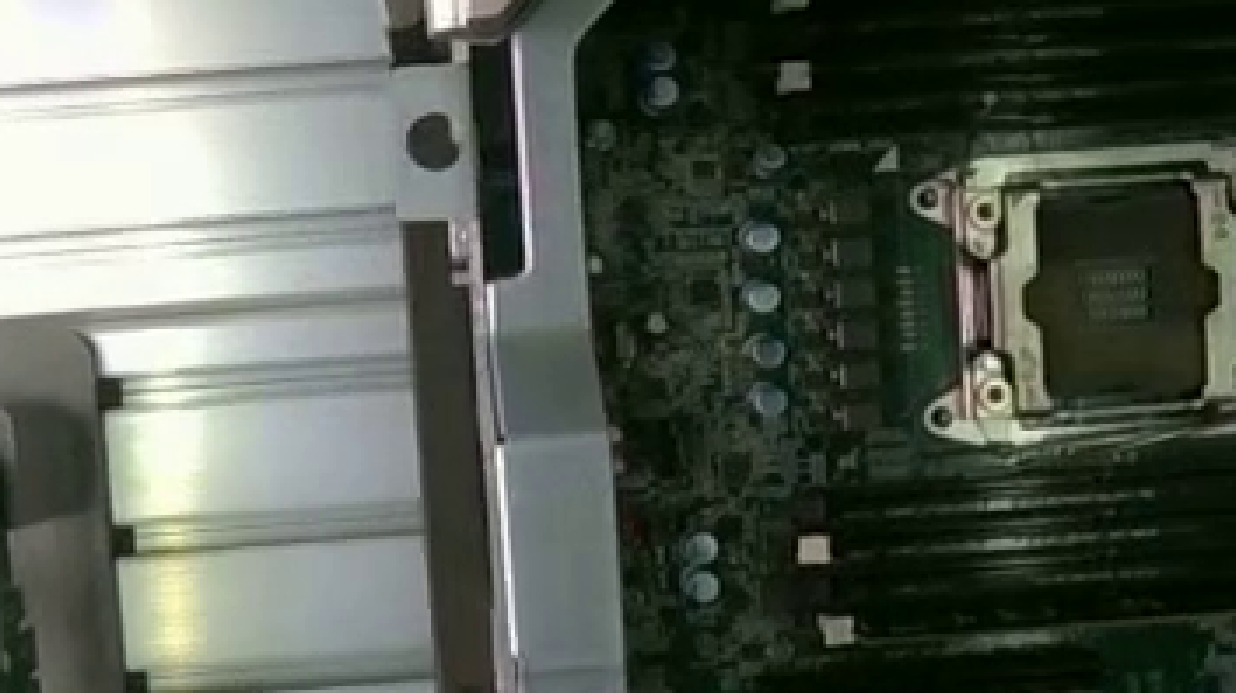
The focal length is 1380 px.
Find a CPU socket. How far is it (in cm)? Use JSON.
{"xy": [1111, 271], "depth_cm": 35.0}
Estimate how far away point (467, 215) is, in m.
0.217
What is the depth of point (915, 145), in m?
0.350
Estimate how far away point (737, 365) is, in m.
0.352
